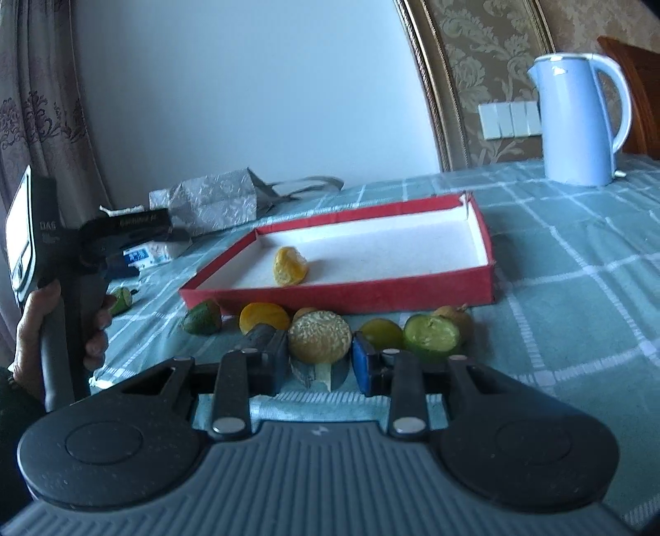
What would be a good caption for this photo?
A black gripper reaches toward colourful pieces of produce lined up in front of a shallow box on a table.
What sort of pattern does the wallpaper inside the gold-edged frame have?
A leafy, floral scroll pattern
Is the red tray @ (338, 295) at a shallower depth than pixel (216, 271)?
Yes.
Depth of the pale bumpy round fruit @ (320, 336) from the viewer? Roughly is fine. Answer in a sentence.
I'd estimate 12 centimeters.
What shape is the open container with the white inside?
It is a shallow rectangular box with low sides.
